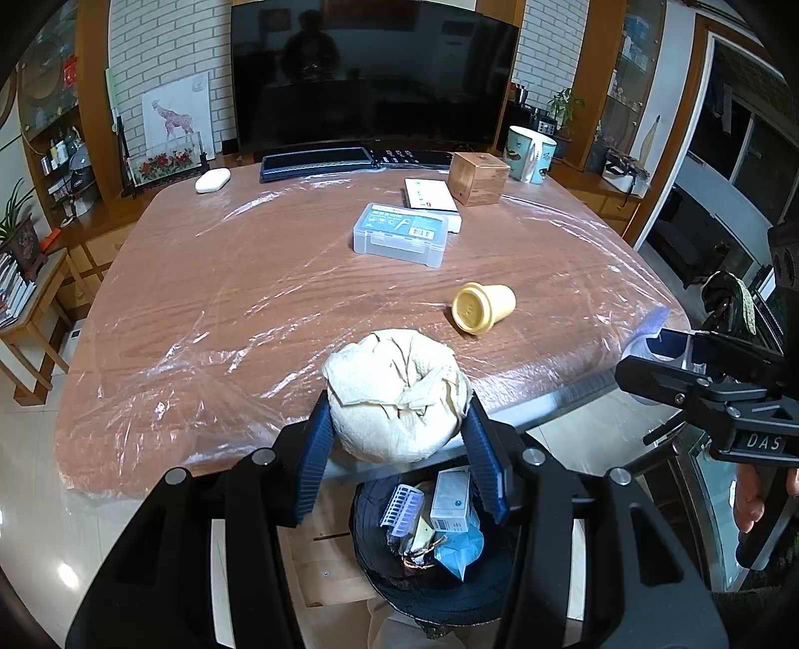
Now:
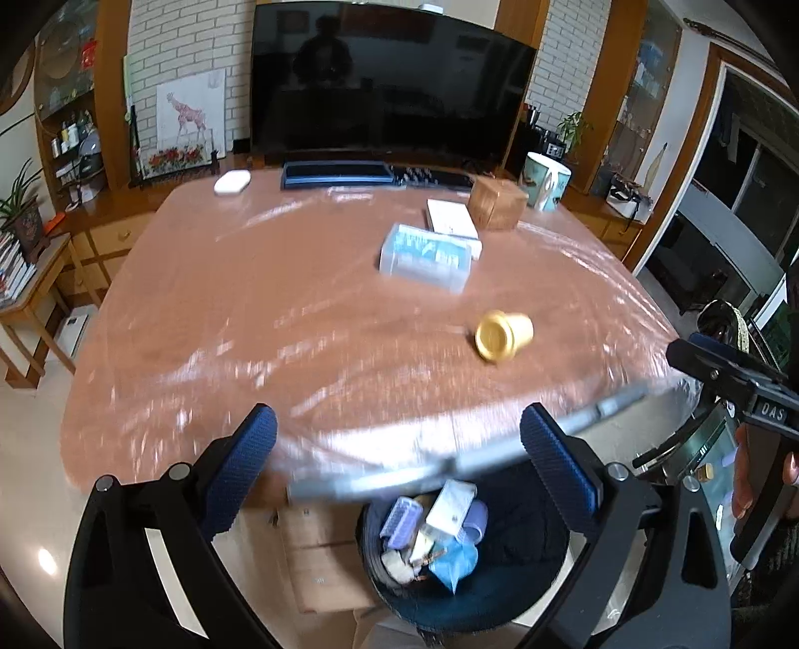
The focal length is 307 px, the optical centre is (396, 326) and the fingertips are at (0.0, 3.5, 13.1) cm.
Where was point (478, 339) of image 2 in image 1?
[455, 313]
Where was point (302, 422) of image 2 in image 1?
[272, 404]
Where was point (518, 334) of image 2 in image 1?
[496, 305]
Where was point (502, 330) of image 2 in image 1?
[478, 301]
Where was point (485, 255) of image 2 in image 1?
[466, 229]
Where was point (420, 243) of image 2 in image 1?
[393, 219]
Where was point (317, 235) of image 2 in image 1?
[293, 222]
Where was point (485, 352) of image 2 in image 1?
[463, 326]
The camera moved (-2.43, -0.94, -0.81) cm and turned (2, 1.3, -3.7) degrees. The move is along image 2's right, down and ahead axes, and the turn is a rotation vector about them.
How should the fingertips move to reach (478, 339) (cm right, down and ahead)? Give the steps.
In image 1: (455, 313)
Lens distortion: small
Corrected for the turn = (455, 313) rotated by (-2, -1.3, 3.7) degrees = (448, 327)
Shift in x = 448 - 478 = -30 px
Pixels from centre = 448 - 396 = 52 px
Depth = (focal length * move right - pixels from centre * move ahead) / shift = (307 * (-2.43) - 52 * (-0.81)) / (-30) = (-746.01 - (-42.12)) / (-30) = -703.89 / (-30) = 23.5 cm
Right of the camera ≈ 6.4 cm
Down from the camera ≈ 1.1 cm
From the fingertips = (right, down, depth) - fingertips = (6.4, 1.1, 23.5) - (0.0, 3.5, 13.1) = (6.4, -2.4, 10.4) cm
Between the fingers? no
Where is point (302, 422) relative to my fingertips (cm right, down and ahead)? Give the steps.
In image 1: (272, 404)
Lens distortion: too large to triangulate
Depth by eye ≈ 17.4 cm
Right of the camera ≈ -5.7 cm
Down from the camera ≈ 5.8 cm
From the fingertips = (right, down, depth) - fingertips = (-5.7, 5.8, 17.4) - (0.0, 3.5, 13.1) = (-5.7, 2.3, 4.3) cm
Between the fingers? no
